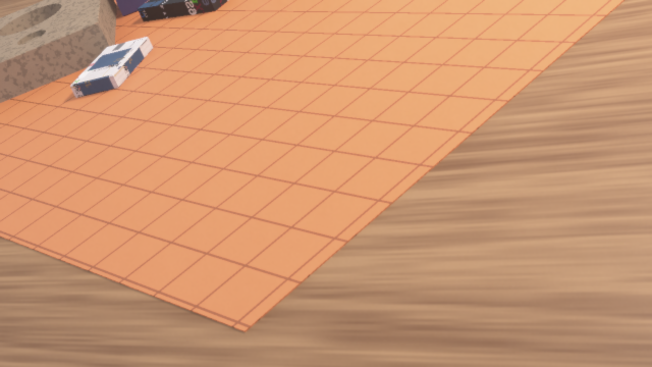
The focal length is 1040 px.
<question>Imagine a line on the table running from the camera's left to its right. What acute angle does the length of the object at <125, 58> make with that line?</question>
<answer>75°</answer>
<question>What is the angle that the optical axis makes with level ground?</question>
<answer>27°</answer>
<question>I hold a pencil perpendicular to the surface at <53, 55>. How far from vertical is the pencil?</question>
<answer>90°</answer>
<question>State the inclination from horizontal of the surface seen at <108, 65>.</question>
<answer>0°</answer>
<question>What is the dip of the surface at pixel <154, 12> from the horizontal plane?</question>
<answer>90°</answer>
